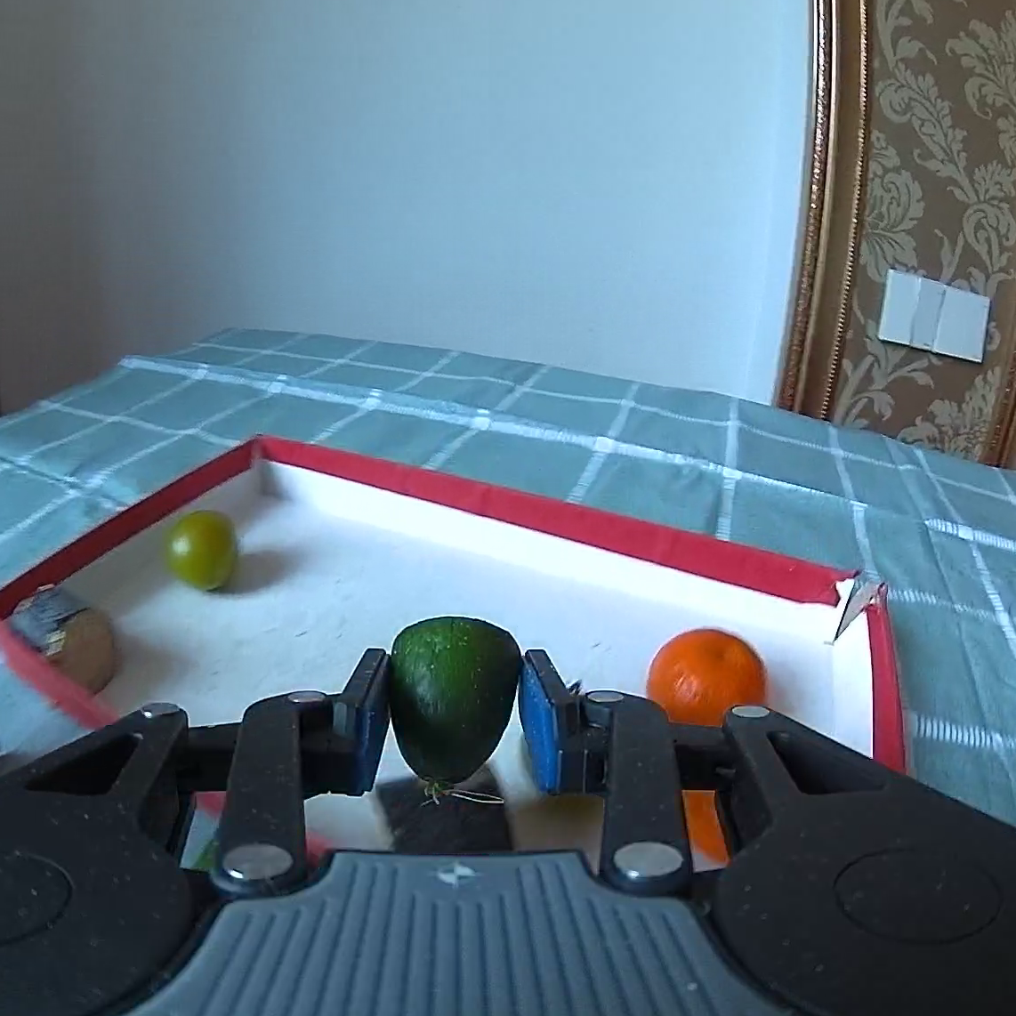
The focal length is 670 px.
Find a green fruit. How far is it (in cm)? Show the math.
Location: (453, 666)
Endpoints: (448, 785), (458, 617)
Size in pixels = sqrt((458 - 448)^2 + (785 - 617)^2) = 168 px
Real size: about 3.5 cm
Distance = focal length * real size / size in pixels = 670 * 3.5 / 168 = 14.0 cm
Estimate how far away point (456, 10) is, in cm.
65.9
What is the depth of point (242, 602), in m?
0.280
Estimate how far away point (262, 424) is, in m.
0.472
